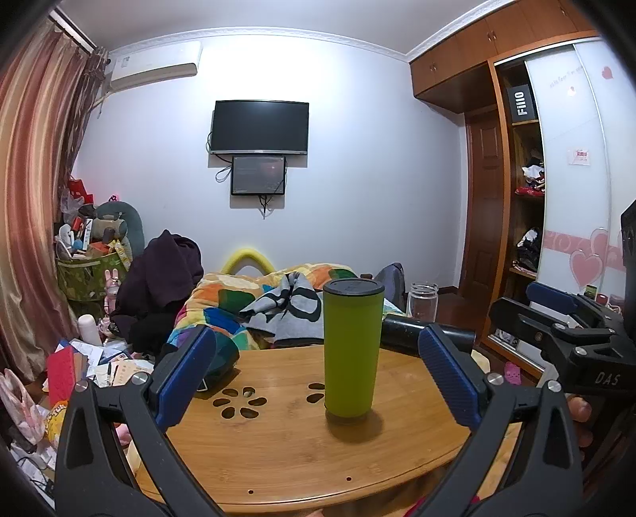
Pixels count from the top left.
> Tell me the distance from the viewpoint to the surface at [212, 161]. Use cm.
163.9 cm
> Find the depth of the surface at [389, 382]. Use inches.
13.5 in
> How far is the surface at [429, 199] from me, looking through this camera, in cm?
219.7 cm
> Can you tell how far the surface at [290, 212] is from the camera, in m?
1.886 m
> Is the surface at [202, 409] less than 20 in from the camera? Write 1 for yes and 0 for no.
1
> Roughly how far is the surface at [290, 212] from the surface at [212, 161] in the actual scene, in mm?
745 mm
